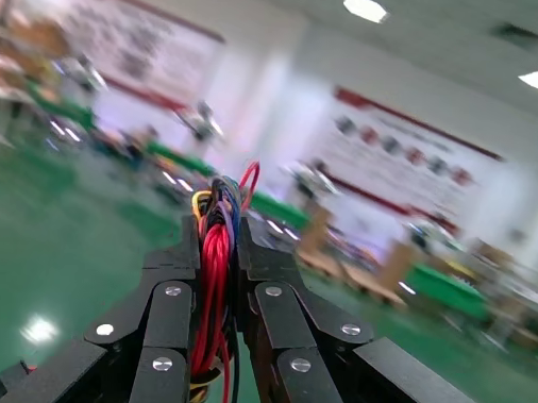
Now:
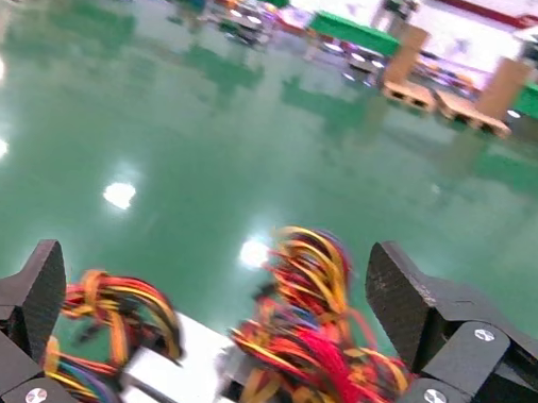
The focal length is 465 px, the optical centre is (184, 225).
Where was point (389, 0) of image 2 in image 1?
[301, 183]
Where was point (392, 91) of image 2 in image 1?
[304, 260]
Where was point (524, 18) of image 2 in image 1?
[410, 209]
